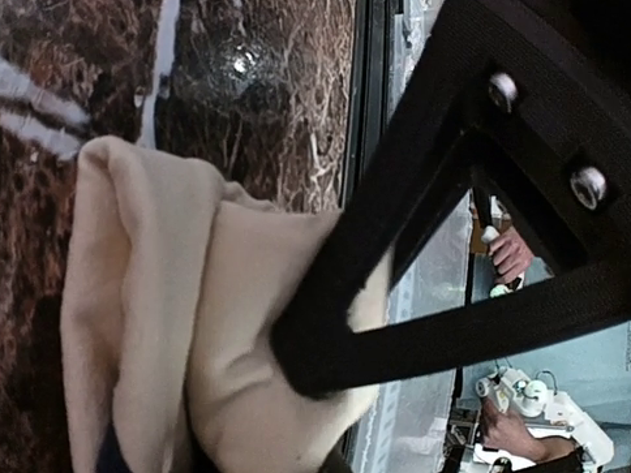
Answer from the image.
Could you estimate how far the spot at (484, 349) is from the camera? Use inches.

2.8in.

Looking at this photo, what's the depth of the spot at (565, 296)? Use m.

0.066m.

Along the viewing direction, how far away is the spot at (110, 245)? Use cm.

6.3cm.

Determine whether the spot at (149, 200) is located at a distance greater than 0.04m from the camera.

Yep.

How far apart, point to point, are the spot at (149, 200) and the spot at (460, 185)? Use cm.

7.1cm.

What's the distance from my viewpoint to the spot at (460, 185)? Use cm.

10.2cm.

